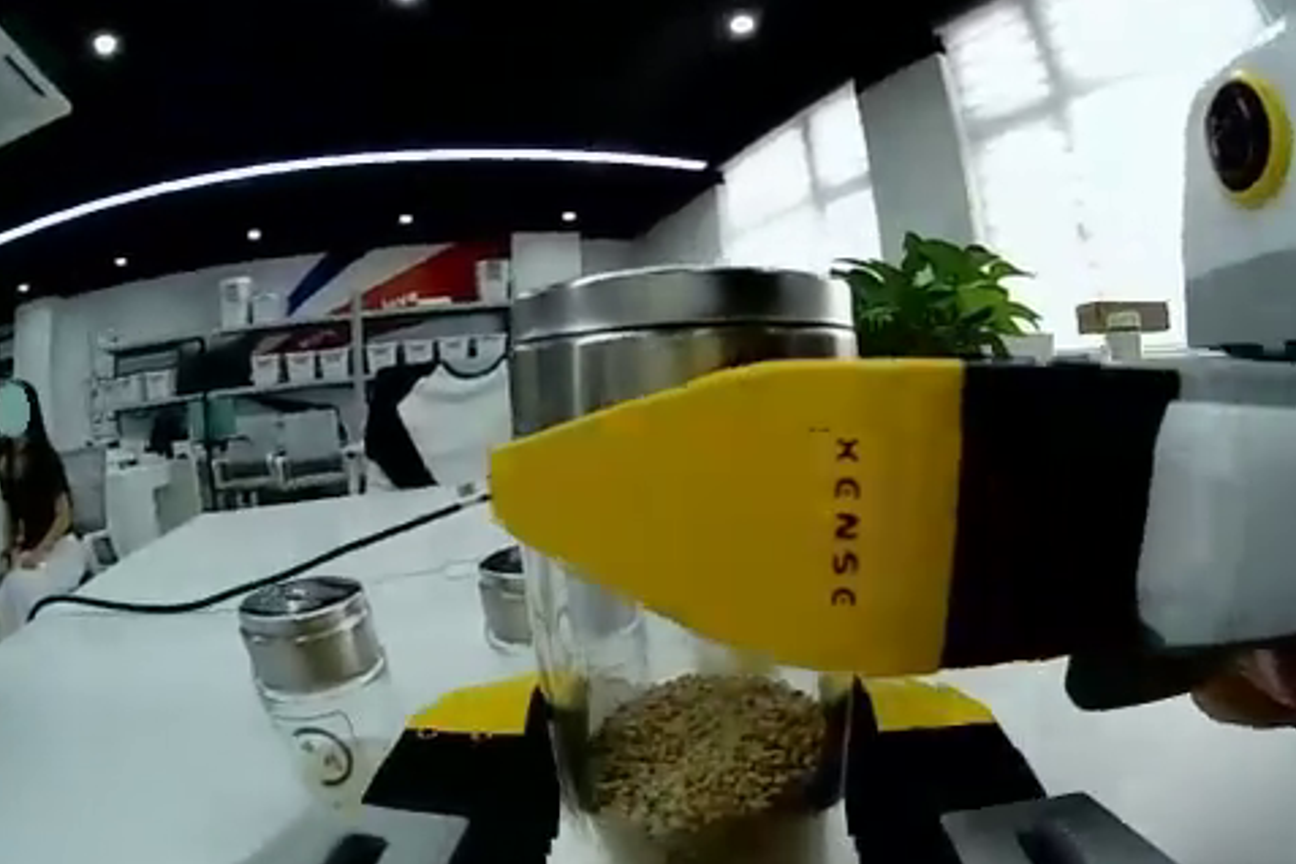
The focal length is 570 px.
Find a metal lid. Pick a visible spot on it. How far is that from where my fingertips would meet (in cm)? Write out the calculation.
Where the fingertips would meet: pixel (694, 651), depth ~ 12.4 cm
Metal lid: pixel (637, 297), depth ~ 7.2 cm
Forward = object depth - fingertip depth = 7.2 - 12.4 = -5.2 cm
Right of the fingertips ~ -0.6 cm
Down from the fingertips ~ -6.8 cm
Total distance = sqrt(forward**2 + right**2 + down**2) = sqrt((-5.2)**2 + (-0.6)**2 + (-6.8)**2) = 8.6 cm
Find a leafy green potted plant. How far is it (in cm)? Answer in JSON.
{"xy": [944, 302], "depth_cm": 78.2}
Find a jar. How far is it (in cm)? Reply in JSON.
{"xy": [696, 745], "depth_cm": 7.7}
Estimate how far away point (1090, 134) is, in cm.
170.2
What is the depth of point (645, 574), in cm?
5.5
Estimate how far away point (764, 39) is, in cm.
279.1
